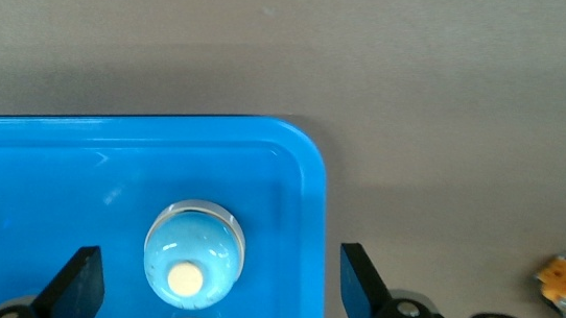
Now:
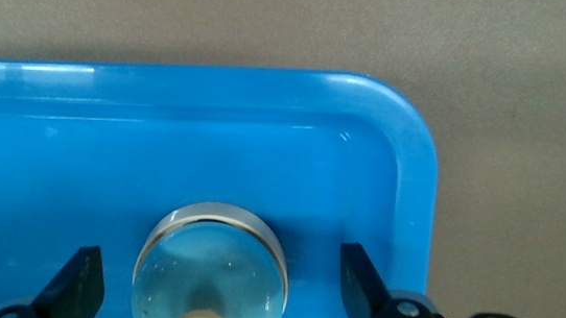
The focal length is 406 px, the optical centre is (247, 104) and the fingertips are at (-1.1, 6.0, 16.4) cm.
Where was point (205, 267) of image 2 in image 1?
[188, 240]
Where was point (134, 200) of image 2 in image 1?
[144, 199]
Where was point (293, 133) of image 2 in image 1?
[240, 153]
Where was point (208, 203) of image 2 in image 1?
[191, 200]
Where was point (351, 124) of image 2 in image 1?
[273, 147]
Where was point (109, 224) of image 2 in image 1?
[128, 215]
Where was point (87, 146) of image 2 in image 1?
[108, 165]
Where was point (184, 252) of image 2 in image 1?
[175, 231]
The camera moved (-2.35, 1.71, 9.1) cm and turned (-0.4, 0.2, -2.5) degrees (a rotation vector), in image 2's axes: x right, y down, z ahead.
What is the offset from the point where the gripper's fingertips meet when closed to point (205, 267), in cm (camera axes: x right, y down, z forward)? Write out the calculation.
In image 1: (188, 240)
Lens distortion: small
Corrected for the turn = (188, 240) rotated by (0.4, -0.2, 2.5) degrees = (181, 234)
Parallax in y = 234 - 267 = -33 px
Pixels from centre = 234 - 104 = 130 px
Depth = (focal length × move down - pixels from centre × move ahead) / parallax = (406 × 1.71 - 130 × 9.1) / (-33) = (694.26 - 1183) / (-33) = -488.74 / (-33) = 14.8 cm
Right of the camera = (x - centre x) × depth / focal length = (205 - 247) × 14.8 / 406 = -1.5 cm
Down from the camera = (y - centre y) × depth / focal length = (267 - 104) × 14.8 / 406 = 5.9 cm
Offset = (right, down, depth) - fingertips = (-1.5, 5.9, 14.8) - (-1.1, 6.0, 16.4) = (-0.4, -0.1, -1.6) cm
Between the fingers? yes
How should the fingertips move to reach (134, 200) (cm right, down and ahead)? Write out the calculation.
In image 1: (144, 199)
Lens distortion: small
Corrected for the turn = (144, 199) rotated by (0.4, -0.2, 2.5) degrees = (139, 191)
Parallax in y = 191 - 200 = -9 px, too small to triangulate
Depth ≈ 17.1 cm
Right of the camera = (x - centre x) × depth / focal length = (134 - 247) × 17.1 / 406 = -4.8 cm
Down from the camera = (y - centre y) × depth / focal length = (200 - 104) × 17.1 / 406 = 4.0 cm
Offset = (right, down, depth) - fingertips = (-4.8, 4.0, 17.1) - (-1.1, 6.0, 16.4) = (-3.7, -2.0, 0.7) cm
Between the fingers? no
